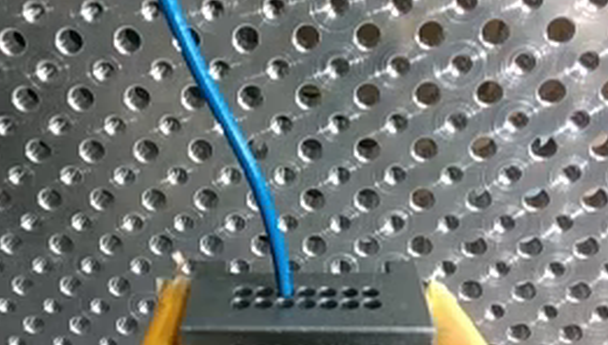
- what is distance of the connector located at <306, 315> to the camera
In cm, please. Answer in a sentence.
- I'd say 11.2 cm.
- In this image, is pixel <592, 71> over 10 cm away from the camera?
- Yes
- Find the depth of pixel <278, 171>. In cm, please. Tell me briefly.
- Around 25.6 cm.
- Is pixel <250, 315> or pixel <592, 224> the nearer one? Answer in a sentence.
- Pixel <250, 315> is in front.
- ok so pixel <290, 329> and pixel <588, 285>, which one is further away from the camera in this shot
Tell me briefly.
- Probably pixel <588, 285>.
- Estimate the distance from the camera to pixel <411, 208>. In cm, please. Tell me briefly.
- Looks like 25.8 cm.
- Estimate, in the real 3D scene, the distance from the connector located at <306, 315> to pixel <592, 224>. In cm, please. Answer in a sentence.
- It's about 17.8 cm.
